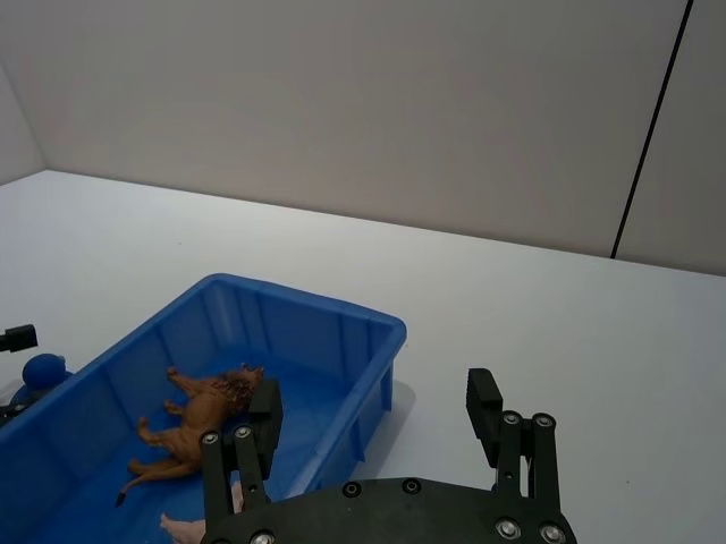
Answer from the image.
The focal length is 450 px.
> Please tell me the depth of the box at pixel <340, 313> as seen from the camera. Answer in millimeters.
about 330 mm
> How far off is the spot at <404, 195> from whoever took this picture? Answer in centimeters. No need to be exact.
about 57 cm
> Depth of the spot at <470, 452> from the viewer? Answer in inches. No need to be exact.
about 12 in
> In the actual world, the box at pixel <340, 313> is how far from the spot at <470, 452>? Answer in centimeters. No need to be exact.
about 13 cm
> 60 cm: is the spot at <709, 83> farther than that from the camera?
no
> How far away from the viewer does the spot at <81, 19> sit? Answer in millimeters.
about 623 mm
